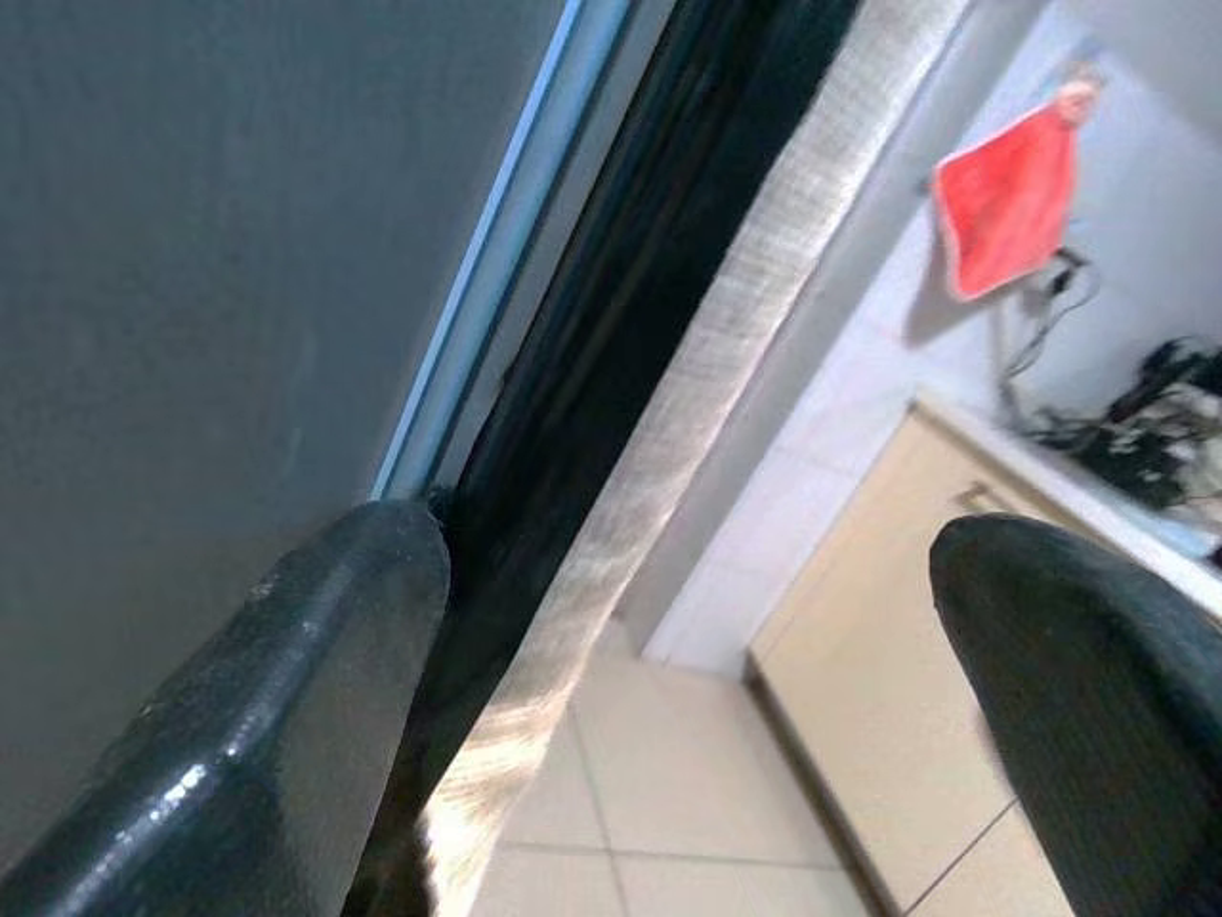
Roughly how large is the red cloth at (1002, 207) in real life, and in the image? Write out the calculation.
Actual size ≈ 17.4 cm
Edge pixels: (943, 237), (1073, 172)
Size in the image = √((1073 − 943)² + (237 − 172)²) = 145 px
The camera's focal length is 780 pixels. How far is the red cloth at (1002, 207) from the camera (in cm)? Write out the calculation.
Depth = focal length × actual size / size in the image = 780 × 17.4 / 145 = 93.6 cm
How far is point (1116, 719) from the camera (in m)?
0.066
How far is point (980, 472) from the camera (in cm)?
107.6
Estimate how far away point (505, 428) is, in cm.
9.6
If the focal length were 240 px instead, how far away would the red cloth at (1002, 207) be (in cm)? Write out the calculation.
Depth = focal length × actual size / size in the image = 240 × 17.4 / 145 = 28.8 cm
